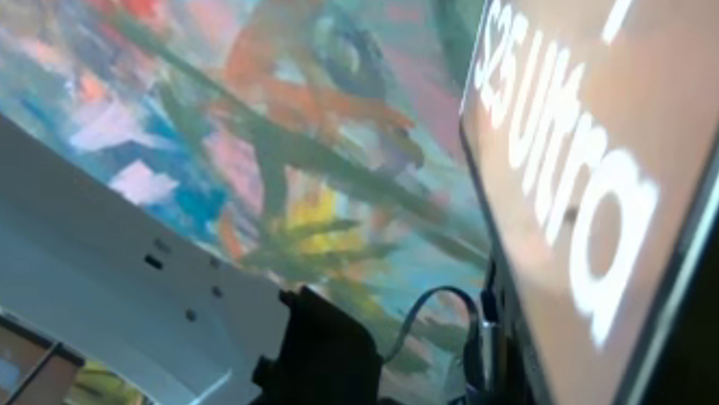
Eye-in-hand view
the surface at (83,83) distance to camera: 1223 millimeters
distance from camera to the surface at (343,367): 349 millimeters
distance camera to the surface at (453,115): 976 millimeters
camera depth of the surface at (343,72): 998 millimeters
